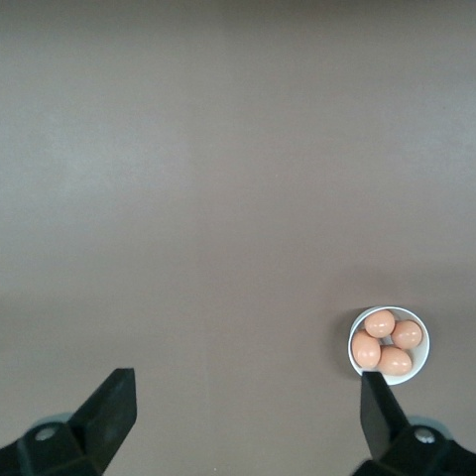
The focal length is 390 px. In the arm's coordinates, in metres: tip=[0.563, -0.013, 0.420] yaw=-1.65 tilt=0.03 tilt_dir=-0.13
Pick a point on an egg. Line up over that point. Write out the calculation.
Egg: at (366, 347)
Spot straight below the gripper: (267, 255)
Error right in the picture: about 0.144 m
Error up in the picture: about -0.131 m
Picture right, in the arm's axes = (cos(yaw), sin(yaw)) = (cos(-1.65), sin(-1.65)) = (-0.079, -0.997)
Picture up, in the arm's axes = (-sin(yaw), cos(yaw)) = (0.997, -0.079)
Move = error right * picture right + error up * picture up = 0.144 * (-0.079, -0.997) + (-0.131) * (0.997, -0.079) = (-0.142, -0.133) m
Goal = tip + move = (0.563, -0.013) + (-0.142, -0.133) = (0.421, -0.146) m
Distance to move = sqrt((-0.142)^2 + (-0.133)^2) = 0.195 m
Lined up to begin with (within 0.02 m)? 0.195 >= 0.02, so no
